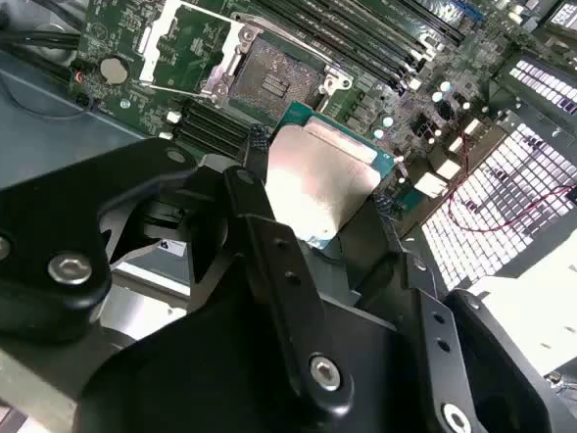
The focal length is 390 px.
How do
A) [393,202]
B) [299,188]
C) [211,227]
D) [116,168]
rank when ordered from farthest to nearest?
[393,202]
[299,188]
[211,227]
[116,168]

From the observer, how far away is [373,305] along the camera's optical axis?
0.389 feet

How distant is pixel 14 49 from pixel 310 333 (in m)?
0.354

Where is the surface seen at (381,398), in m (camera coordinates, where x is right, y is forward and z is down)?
(0.017, 0.072, 0.033)

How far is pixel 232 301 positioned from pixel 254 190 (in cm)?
3.9

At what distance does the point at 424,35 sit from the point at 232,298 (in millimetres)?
272

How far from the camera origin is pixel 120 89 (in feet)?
0.998

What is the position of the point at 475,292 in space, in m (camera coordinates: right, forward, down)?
(0.118, 0.246, 0.048)

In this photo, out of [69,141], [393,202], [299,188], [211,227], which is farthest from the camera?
[393,202]

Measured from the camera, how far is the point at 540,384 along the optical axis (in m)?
0.089

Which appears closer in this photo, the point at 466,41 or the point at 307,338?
the point at 307,338

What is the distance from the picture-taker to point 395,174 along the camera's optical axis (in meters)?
0.346

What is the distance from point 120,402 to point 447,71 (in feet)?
1.022

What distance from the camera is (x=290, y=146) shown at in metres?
0.139

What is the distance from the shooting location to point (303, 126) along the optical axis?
0.136 meters

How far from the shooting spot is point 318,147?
0.139 meters

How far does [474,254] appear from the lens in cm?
27.1

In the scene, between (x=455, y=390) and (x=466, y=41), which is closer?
(x=455, y=390)

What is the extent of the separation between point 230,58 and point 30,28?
0.530 feet

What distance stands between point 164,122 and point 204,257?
0.244 m

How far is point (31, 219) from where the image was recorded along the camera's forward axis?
64mm

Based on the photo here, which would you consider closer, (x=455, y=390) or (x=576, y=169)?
(x=455, y=390)

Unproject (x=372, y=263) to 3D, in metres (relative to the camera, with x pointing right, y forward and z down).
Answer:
(0.029, 0.133, 0.016)
